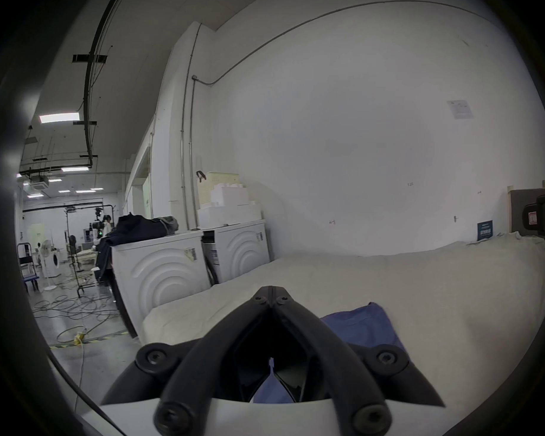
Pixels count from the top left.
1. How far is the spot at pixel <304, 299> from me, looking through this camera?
approx. 648 mm
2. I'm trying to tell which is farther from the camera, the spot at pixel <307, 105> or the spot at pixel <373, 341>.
the spot at pixel <307, 105>
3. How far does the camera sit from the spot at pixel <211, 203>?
approx. 1223 mm
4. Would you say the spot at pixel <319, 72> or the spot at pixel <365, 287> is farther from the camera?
the spot at pixel <319, 72>
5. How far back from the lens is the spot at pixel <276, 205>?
approx. 1588 mm
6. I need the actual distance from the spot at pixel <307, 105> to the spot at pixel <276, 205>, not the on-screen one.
approx. 994 mm
